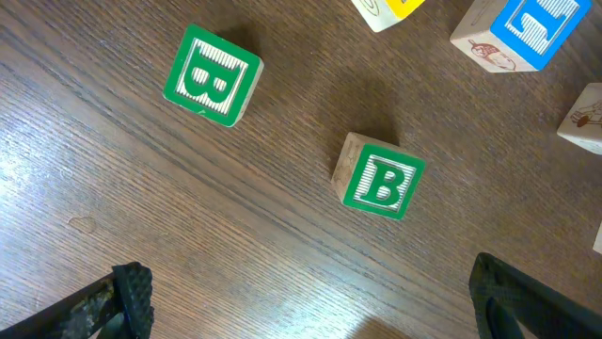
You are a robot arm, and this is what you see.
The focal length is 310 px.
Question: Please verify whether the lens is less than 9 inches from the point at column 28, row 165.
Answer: yes

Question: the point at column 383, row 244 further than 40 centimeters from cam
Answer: no

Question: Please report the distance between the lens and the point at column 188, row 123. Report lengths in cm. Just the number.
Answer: 15.3

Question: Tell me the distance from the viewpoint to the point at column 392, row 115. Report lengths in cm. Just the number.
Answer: 15.8

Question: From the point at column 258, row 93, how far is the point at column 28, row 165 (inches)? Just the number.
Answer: 4.8

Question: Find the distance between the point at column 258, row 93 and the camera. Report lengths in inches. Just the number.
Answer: 5.9

